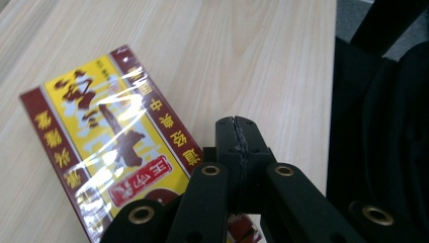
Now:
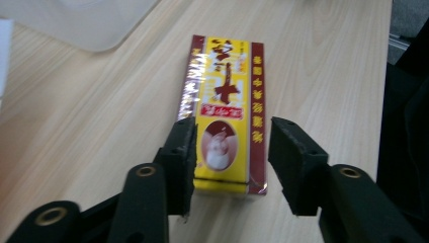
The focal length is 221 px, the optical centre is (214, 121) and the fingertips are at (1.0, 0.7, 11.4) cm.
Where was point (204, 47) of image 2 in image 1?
[50, 103]
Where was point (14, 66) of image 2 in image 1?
out of view
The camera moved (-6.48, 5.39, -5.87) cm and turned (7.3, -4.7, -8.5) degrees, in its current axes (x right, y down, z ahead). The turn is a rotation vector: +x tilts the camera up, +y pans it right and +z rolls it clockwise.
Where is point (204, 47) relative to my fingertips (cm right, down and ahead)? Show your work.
Same point in image 1: (50, 103)
Lens distortion: small
Corrected for the turn = (50, 103) rotated by (-7.3, 4.7, 8.5) degrees = (80, 110)
Parallax in x = 80 − 204 = -124 px
Pixels from centre = 80 − 214 = -134 px
Depth = (focal length × move right − pixels from centre × move ahead) / parallax = (221 × (-6.48) − (-134) × (-5.87)) / (-124) = (-1432.08 − 786.58) / (-124) = -2218.66 / (-124) = 17.9 cm
Right of the camera = (x − centre x) × depth / focal length = (204 − 214) × 17.9 / 221 = -0.8 cm
Down from the camera = (y − centre y) × depth / focal length = (47 − 121) × 17.9 / 221 = -6.0 cm
From the fingertips = (right, down, depth) − fingertips = (-0.8, -6.0, 17.9) − (1.0, 0.7, 11.4) = (-1.8, -6.7, 6.5) cm
Between the fingers? no
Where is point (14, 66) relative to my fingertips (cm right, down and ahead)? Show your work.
Same point in image 1: out of view, so can't triangulate
Depth by eye ≈ 17.9 cm
Right of the camera ≈ -16.4 cm
Down from the camera ≈ -4.5 cm
From the fingertips = (right, down, depth) − fingertips = (-16.4, -4.5, 17.9) − (1.0, 0.7, 11.4) = (-17.4, -5.2, 6.5) cm
Between the fingers? no
